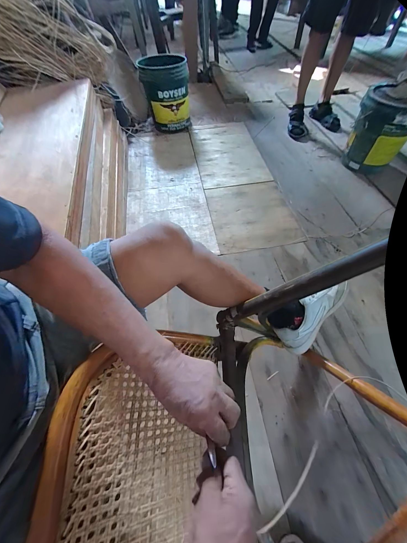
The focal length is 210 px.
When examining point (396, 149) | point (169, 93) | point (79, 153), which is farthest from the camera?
point (169, 93)

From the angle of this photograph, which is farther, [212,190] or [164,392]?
[212,190]

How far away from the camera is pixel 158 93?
1327 millimetres

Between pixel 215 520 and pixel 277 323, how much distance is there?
403 millimetres

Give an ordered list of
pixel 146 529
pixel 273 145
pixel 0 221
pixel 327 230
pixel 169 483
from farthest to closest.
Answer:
pixel 273 145 → pixel 327 230 → pixel 169 483 → pixel 146 529 → pixel 0 221

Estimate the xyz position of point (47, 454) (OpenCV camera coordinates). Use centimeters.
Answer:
(-19.4, 23.2, 28.2)

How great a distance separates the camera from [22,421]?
277mm

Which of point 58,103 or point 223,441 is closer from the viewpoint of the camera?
point 223,441

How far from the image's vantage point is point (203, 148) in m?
1.360

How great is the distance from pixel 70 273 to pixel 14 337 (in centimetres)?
12.6

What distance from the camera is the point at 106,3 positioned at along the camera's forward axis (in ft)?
5.546

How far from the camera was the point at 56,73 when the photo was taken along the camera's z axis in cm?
107.7

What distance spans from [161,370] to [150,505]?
20.8cm

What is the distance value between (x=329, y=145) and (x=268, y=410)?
1570 mm

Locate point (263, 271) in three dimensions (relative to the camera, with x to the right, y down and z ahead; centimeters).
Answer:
(25.3, -0.1, 84.2)

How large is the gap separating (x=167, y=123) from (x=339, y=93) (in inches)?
58.44

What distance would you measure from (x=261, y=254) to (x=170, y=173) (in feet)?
2.425

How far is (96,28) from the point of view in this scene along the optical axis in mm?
1174

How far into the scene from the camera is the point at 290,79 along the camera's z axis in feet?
6.801

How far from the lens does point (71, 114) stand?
0.928 metres

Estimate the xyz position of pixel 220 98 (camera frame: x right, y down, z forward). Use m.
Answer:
(0.165, -1.456, 1.804)

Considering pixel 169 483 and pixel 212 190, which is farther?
pixel 212 190

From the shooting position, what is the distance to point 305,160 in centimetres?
128.6
